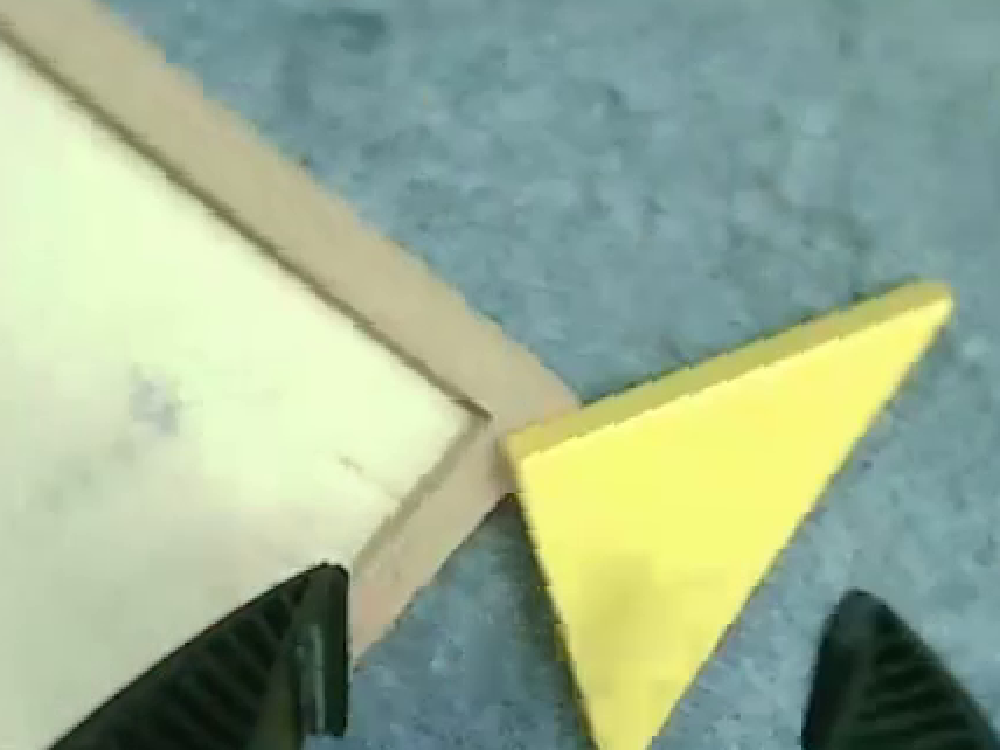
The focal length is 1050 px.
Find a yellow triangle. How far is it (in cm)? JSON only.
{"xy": [667, 491], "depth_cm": 15.8}
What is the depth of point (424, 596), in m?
0.17
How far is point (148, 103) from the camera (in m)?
0.14
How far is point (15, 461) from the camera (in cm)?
16.5
